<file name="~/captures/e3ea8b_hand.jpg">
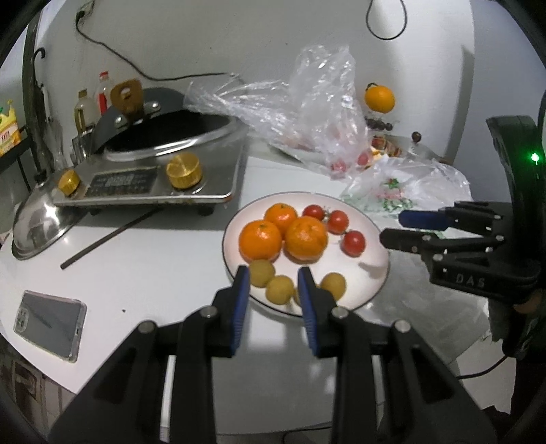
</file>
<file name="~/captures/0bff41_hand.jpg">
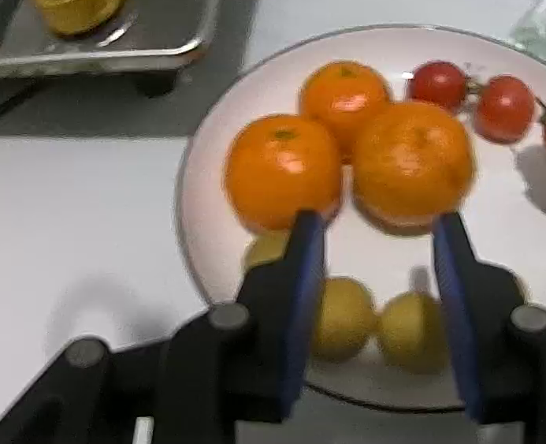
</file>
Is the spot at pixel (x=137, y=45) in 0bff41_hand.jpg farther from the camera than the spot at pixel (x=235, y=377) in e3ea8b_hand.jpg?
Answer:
yes
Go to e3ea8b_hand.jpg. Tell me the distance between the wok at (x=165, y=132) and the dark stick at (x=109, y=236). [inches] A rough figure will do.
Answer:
about 8 in
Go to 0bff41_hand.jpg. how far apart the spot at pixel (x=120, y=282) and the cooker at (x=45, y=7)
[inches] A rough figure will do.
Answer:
about 4 in
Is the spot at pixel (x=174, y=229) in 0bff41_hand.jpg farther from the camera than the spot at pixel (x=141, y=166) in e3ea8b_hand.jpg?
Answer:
no
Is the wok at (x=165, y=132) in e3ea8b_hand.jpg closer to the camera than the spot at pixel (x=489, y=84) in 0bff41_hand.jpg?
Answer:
no
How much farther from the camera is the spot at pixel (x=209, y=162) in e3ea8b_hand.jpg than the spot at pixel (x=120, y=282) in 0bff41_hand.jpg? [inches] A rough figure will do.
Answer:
2 in
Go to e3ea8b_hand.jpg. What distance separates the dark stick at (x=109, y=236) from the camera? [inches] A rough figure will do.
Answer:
about 10 in
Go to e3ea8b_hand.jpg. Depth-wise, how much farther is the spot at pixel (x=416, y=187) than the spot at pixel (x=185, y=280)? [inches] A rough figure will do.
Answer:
about 5 in
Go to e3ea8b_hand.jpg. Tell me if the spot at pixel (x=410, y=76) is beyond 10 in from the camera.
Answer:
yes
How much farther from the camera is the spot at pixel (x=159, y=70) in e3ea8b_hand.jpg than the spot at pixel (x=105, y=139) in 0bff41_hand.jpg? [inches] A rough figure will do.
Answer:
8 in
